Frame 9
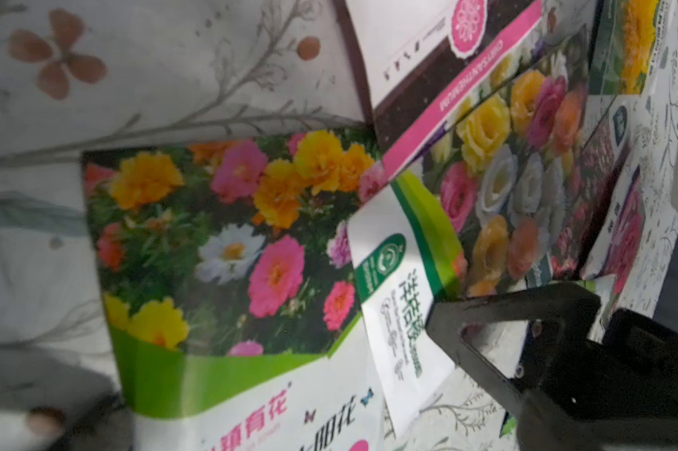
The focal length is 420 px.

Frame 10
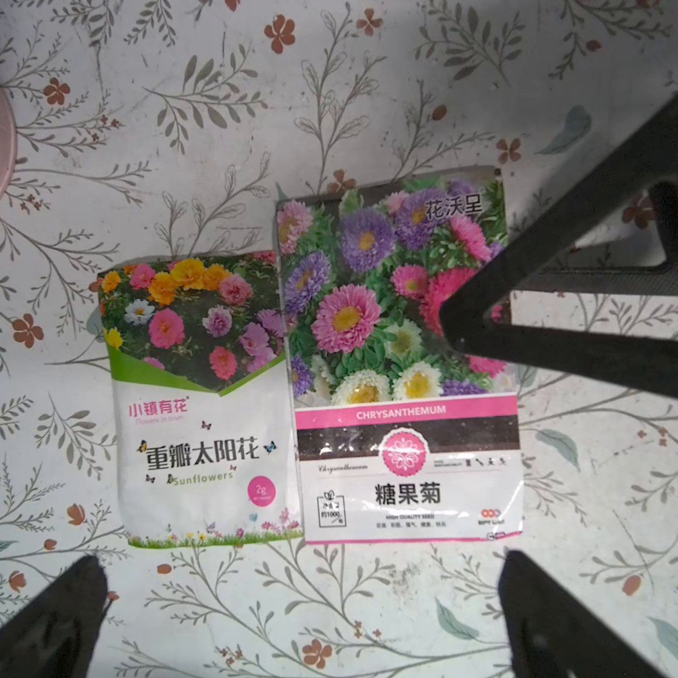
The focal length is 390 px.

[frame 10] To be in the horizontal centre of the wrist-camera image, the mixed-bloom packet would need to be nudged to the right.
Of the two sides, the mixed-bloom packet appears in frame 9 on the left.
